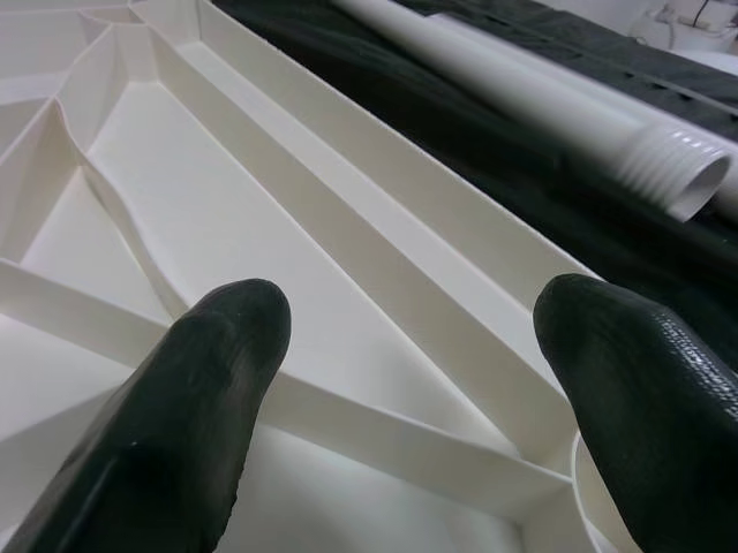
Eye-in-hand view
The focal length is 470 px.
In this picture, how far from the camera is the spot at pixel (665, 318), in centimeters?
6.9 cm
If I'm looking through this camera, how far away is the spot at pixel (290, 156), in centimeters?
21.4 cm
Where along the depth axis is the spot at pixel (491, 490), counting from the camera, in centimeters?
12.4 cm
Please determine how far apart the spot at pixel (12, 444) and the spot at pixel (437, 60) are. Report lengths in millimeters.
363 mm
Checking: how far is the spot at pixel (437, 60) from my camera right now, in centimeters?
37.2 cm
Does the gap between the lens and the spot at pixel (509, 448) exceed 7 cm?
yes
